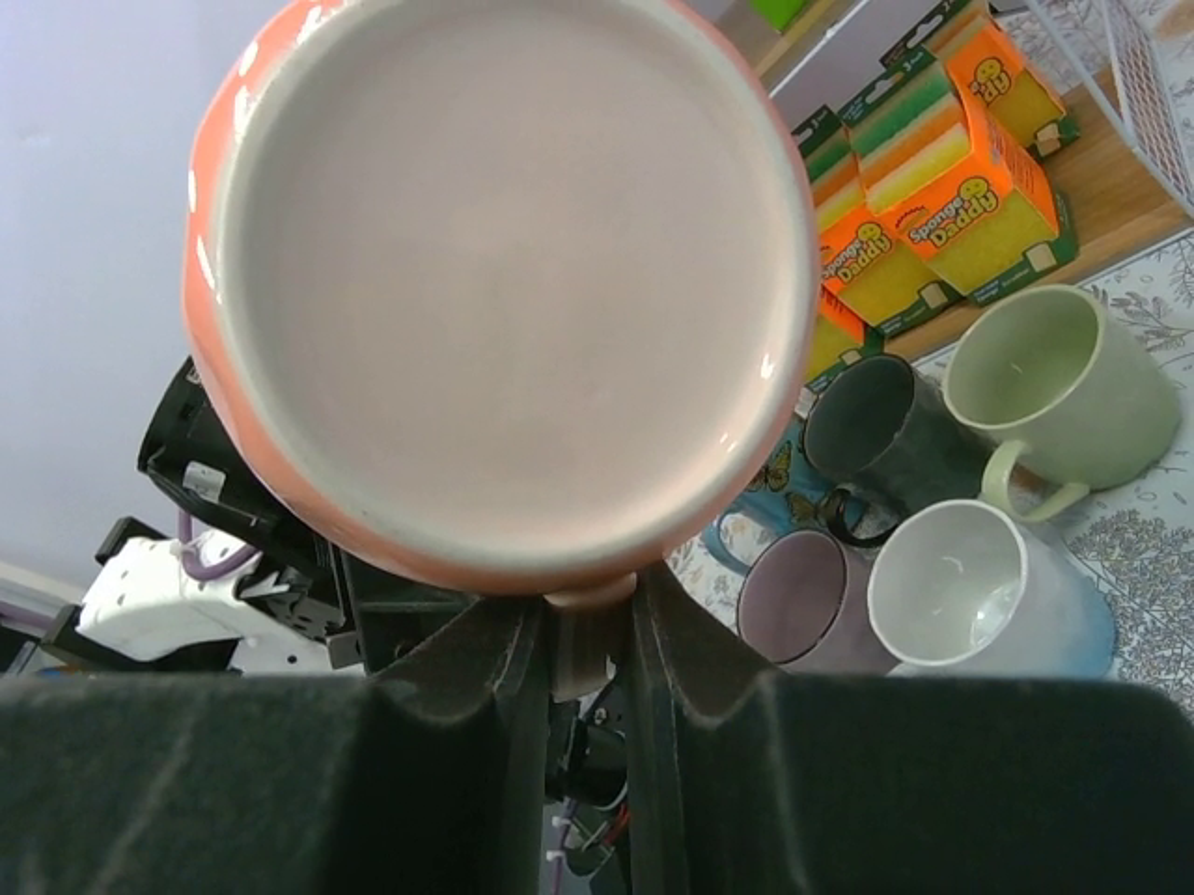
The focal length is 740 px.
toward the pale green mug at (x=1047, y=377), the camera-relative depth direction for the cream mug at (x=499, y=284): farther
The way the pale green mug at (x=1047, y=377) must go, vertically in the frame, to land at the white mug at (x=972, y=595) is down.
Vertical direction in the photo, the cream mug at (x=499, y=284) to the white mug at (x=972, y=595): down.
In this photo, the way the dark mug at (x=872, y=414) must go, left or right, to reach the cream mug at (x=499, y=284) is left.
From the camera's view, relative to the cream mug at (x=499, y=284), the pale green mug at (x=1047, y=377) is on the right.
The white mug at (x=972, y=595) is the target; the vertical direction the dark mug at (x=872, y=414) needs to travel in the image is down.
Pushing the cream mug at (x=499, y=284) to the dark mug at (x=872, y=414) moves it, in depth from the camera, farther
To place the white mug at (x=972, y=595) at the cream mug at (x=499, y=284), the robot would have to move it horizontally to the left in the image.
